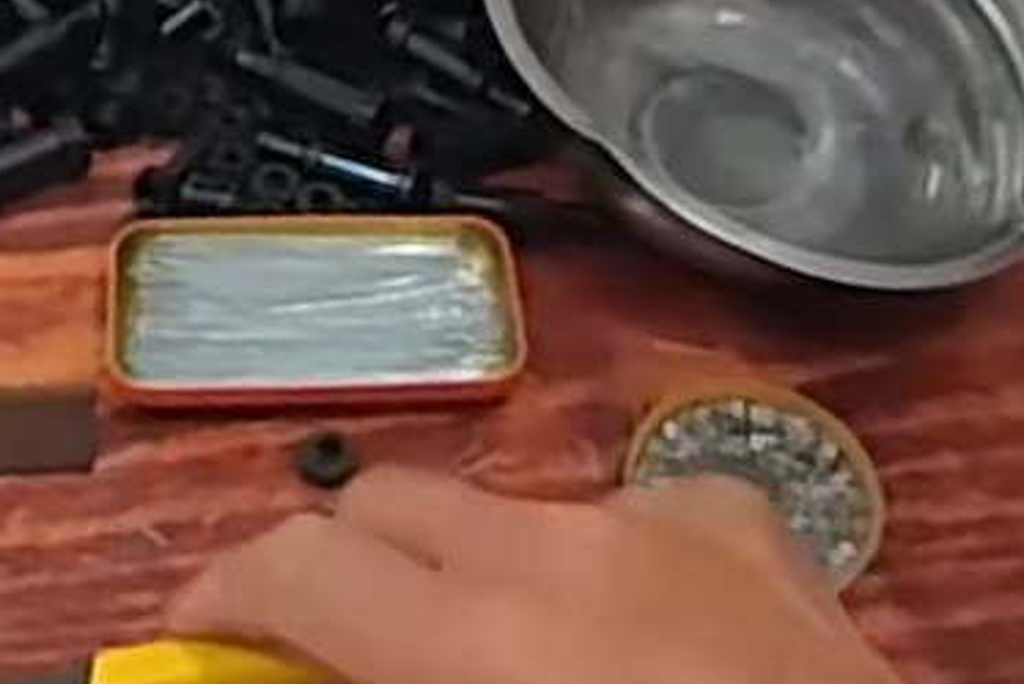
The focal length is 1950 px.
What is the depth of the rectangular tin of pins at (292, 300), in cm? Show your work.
Edge pixels: (106, 315), (523, 305)
Actual size ~ 14.8 cm
Apparent size = sqrt((523 - 106)**2 + (315 - 305)**2) = 417 px
Distance = focal length * actual size / apparent size = 1950 * 14.8 / 417 = 69.2 cm
